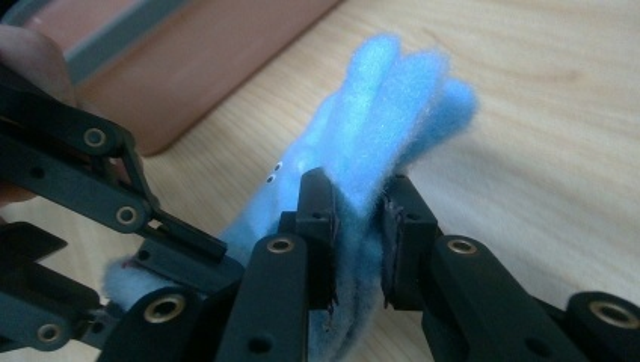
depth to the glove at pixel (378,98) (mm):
89
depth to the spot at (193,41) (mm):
217
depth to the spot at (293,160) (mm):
101
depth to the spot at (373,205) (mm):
87
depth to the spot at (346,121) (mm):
94
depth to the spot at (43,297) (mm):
90
